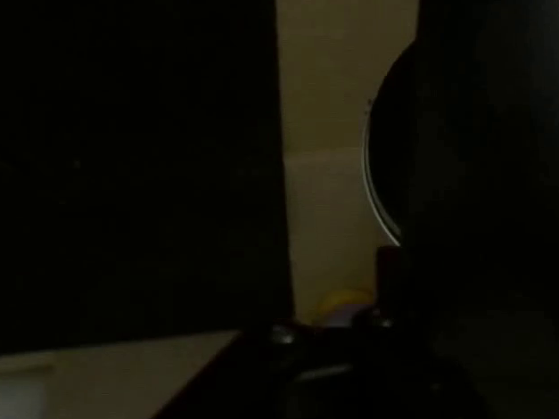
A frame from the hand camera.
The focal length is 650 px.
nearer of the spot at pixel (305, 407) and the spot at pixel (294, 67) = the spot at pixel (305, 407)
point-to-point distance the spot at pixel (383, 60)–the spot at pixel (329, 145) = 10.7 centimeters
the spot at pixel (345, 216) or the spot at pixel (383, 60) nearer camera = the spot at pixel (383, 60)
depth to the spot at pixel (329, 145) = 67.1 centimeters
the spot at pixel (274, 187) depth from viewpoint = 68.7 centimeters
